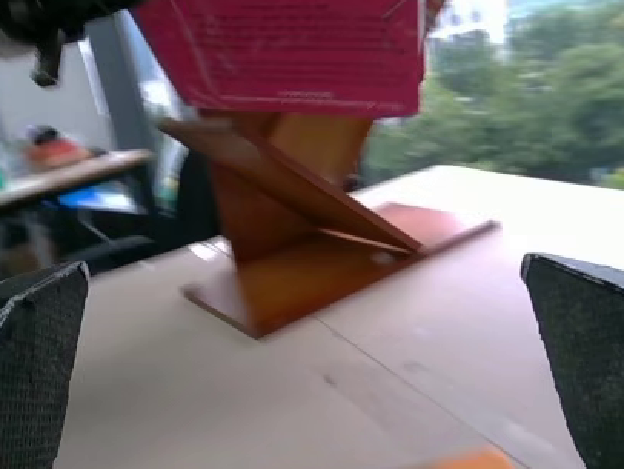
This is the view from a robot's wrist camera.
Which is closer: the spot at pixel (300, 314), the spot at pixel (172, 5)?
The spot at pixel (172, 5) is closest.

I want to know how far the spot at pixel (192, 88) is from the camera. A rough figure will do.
It's roughly 43 cm from the lens.

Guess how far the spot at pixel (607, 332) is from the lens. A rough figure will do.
Somewhere near 8 cm.

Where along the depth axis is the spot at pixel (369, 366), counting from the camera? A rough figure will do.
The camera is 42 cm from the spot at pixel (369, 366).

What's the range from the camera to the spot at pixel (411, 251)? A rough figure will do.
The camera is 57 cm from the spot at pixel (411, 251).

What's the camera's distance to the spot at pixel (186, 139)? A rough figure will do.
The depth is 50 cm.

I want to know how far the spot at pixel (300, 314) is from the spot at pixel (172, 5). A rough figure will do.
My estimate is 26 cm.

